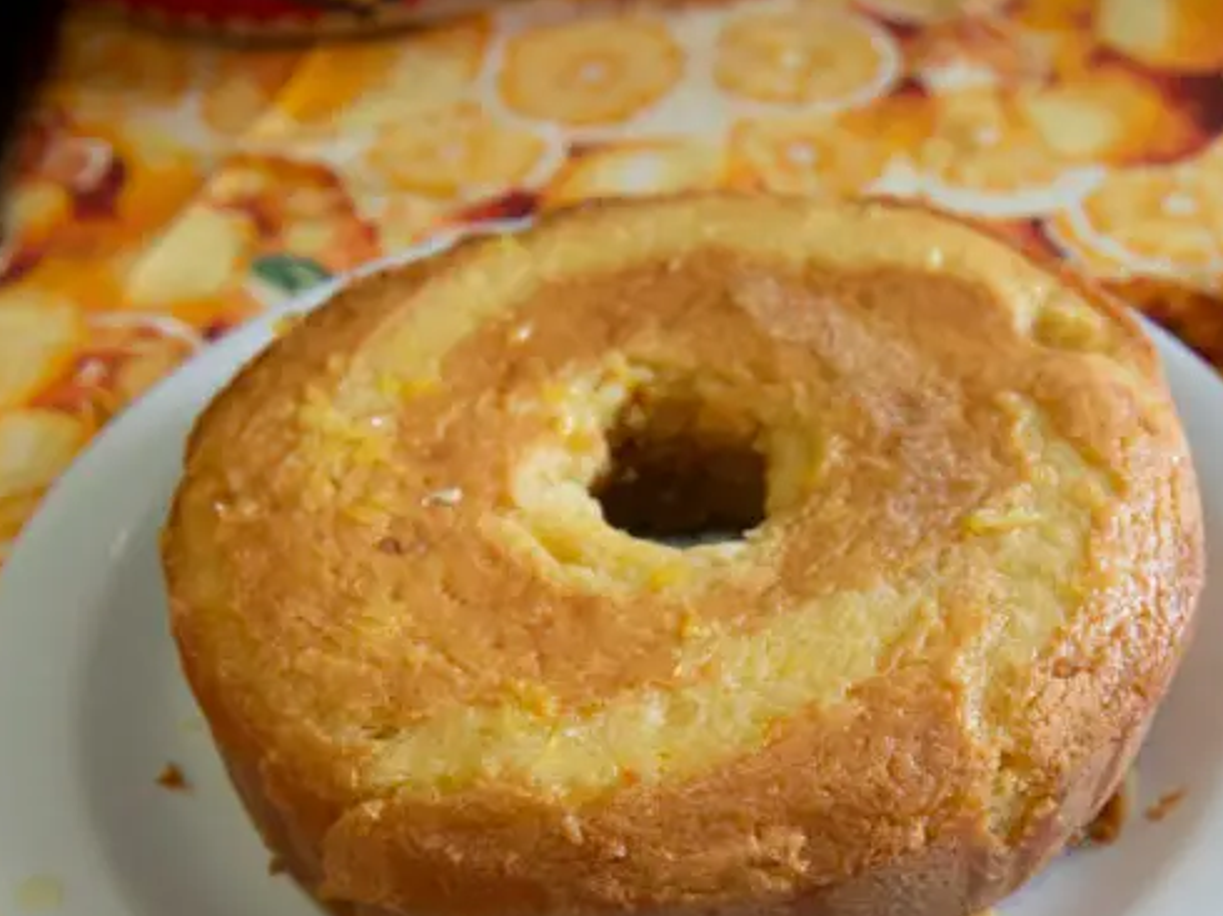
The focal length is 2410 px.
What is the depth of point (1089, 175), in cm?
72.9
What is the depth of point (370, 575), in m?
0.501
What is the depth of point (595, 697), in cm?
47.8
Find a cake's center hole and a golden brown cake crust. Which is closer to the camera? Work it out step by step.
Cake's center hole: at (682, 470), depth ≈ 56.7 cm
Golden brown cake crust: at (687, 675), depth ≈ 48.0 cm
Compare the depths: 48.0 < 56.7
Closer: golden brown cake crust
